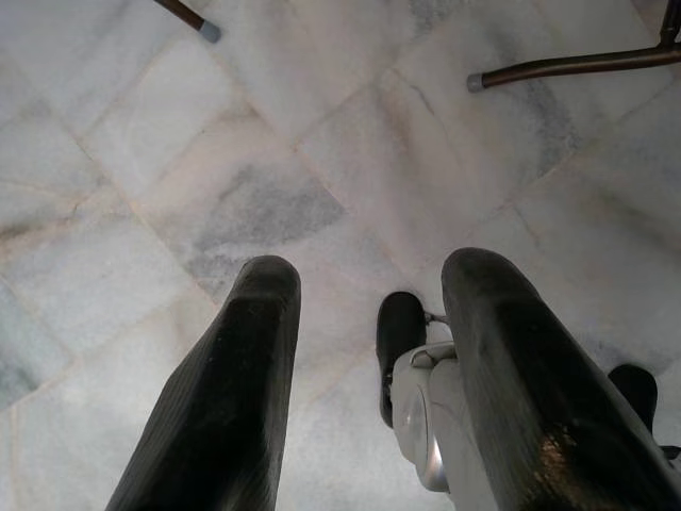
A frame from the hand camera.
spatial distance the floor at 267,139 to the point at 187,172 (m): 0.137
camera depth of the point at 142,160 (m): 0.689
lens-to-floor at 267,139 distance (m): 0.676
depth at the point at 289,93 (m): 0.678
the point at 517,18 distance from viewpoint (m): 0.664
